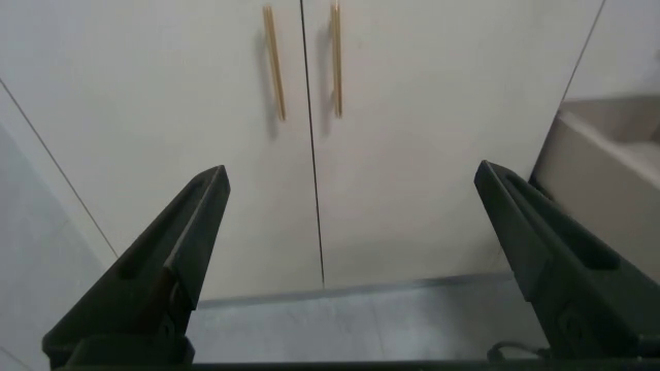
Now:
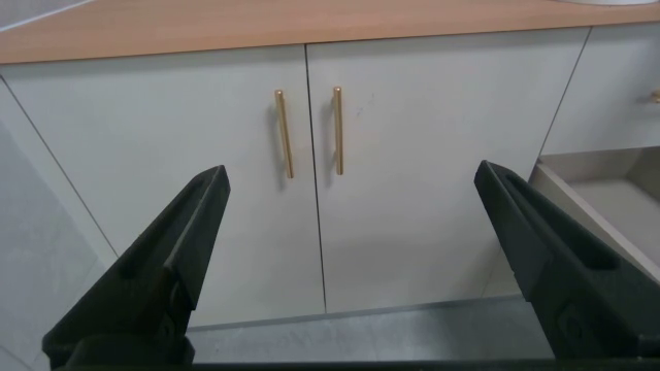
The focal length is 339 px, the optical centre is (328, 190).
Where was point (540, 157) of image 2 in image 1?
[561, 108]
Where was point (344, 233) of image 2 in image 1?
[343, 192]
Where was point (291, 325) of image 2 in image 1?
[286, 303]
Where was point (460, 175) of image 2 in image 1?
[471, 124]
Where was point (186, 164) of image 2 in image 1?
[165, 102]
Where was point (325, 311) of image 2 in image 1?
[323, 286]
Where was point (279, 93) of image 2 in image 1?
[268, 9]
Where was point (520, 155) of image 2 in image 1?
[538, 100]
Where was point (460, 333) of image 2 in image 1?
[468, 311]
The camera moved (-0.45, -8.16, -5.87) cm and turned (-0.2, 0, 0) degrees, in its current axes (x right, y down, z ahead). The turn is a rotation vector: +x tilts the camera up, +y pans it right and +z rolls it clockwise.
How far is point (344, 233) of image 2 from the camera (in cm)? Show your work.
In image 1: (343, 192)
Lens distortion: small
With the camera's turn undone = (343, 192) rotated by (0.2, 0, 0) degrees = (343, 191)
Disparity in y = 191 − 233 = -42 px
Pixels from centre = 191 − 190 = 1 px
Depth = (focal length × move down − pixels from centre × move ahead) ÷ disparity = (339 × (-8.16) − 1 × (-5.87)) ÷ (-42) = (-2766.24 − (-5.87)) ÷ (-42) = -2760.37 ÷ (-42) = 65.7 cm
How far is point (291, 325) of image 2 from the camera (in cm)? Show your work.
In image 1: (286, 303)
Lens distortion: small
With the camera's turn undone = (286, 303) rotated by (0.2, 0, 0) degrees = (286, 302)
Disparity in y = 302 − 325 = -23 px
Pixels from centre = 302 − 190 = 112 px
Depth = (focal length × move down − pixels from centre × move ahead) ÷ disparity = (339 × (-8.16) − 112 × (-5.87)) ÷ (-23) = (-2766.24 − (-657.44)) ÷ (-23) = -2108.8 ÷ (-23) = 91.7 cm
